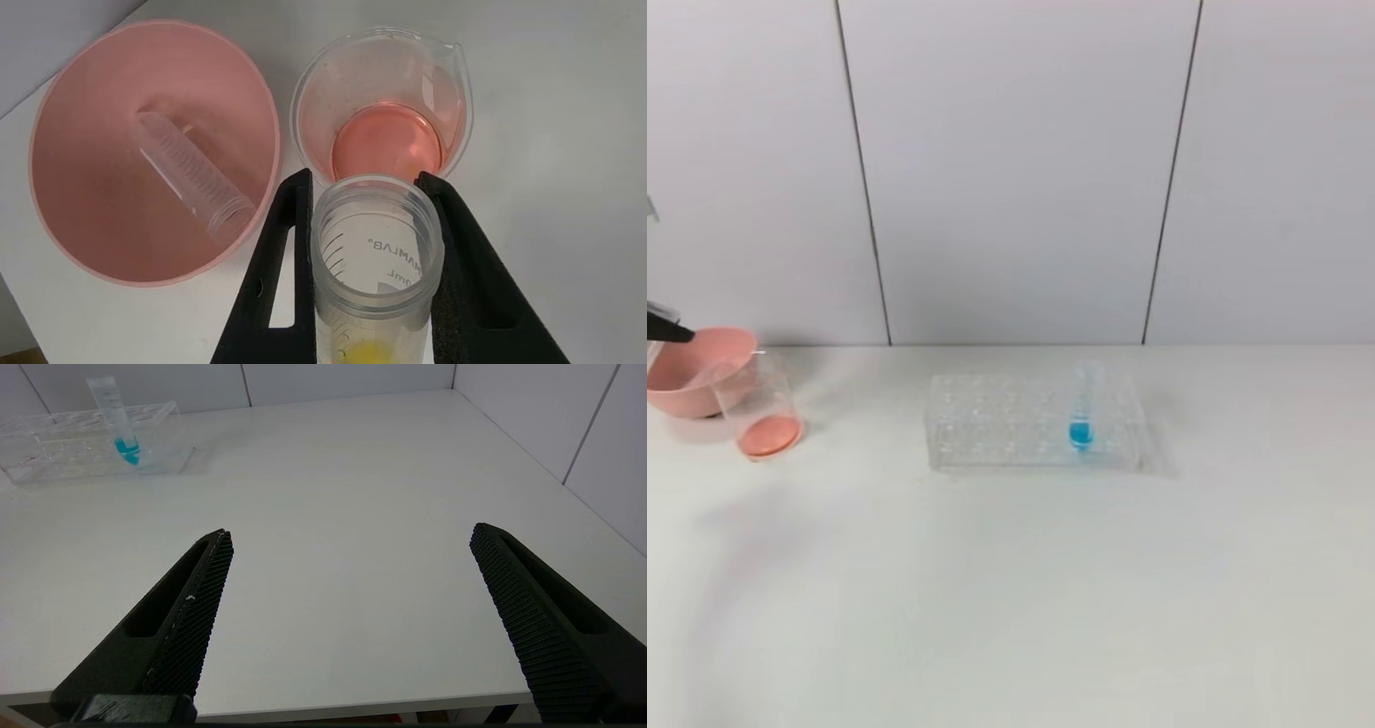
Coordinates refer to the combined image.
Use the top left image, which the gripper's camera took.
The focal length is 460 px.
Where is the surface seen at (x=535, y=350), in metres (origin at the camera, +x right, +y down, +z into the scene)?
(0.034, 0.027, 0.071)

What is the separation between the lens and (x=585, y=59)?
11.64 inches

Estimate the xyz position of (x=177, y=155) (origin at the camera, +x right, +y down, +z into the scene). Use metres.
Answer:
(-0.093, -0.016, 0.290)

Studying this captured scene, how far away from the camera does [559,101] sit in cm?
29.5

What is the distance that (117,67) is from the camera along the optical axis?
0.942 ft

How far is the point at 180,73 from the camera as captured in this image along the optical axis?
302 millimetres

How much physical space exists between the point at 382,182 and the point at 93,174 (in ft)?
0.818

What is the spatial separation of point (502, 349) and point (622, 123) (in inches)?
10.79

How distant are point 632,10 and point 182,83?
0.968 ft

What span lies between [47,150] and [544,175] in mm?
306

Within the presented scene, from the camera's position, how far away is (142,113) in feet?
1.012

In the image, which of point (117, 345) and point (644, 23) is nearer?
point (644, 23)

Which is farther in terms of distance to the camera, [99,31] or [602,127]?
[99,31]

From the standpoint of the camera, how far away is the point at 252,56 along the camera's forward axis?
33.5 cm

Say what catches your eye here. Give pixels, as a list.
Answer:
- emptied clear tube (193, 174)

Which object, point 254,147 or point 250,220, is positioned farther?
point 254,147

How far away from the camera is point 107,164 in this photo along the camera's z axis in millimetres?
307

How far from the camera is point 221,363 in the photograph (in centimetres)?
7.2
